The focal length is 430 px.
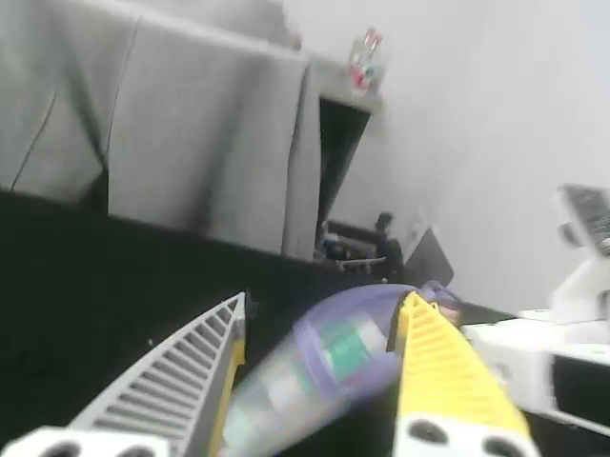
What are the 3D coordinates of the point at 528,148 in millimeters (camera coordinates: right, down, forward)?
(689, -221, 1281)

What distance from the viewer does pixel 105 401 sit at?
0.271 ft

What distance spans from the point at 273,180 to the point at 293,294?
218 mm

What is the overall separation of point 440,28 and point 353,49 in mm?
321

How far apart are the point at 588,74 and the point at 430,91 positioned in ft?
2.093

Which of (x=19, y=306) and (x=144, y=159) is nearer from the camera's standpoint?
(x=19, y=306)

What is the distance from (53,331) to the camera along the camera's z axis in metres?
0.401

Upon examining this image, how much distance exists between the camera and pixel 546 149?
1212 mm

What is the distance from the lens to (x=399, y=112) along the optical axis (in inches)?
68.24

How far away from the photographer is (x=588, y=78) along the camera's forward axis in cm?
110.0

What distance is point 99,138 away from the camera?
631mm

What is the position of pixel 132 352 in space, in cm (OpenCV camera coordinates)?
(-14.9, 12.0, 40.1)

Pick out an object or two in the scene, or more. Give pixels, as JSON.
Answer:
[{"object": "pouch", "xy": [325, 367]}]

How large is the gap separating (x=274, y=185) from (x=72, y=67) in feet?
1.046

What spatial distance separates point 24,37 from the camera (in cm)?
56.2

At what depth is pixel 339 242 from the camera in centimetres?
173.5

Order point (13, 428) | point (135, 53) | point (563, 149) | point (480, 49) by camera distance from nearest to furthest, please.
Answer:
1. point (13, 428)
2. point (135, 53)
3. point (563, 149)
4. point (480, 49)

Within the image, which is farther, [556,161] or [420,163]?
[420,163]
